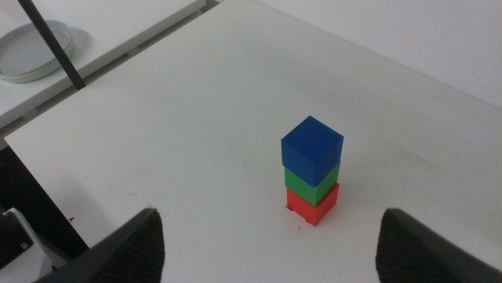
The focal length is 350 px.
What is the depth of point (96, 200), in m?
0.547
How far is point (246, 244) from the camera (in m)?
0.482
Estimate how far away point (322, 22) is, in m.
0.735
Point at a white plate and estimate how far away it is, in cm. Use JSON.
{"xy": [28, 62], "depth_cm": 74.5}
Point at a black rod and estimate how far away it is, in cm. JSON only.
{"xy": [51, 40], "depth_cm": 61.5}
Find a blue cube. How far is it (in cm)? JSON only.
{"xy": [312, 142], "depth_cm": 39.1}
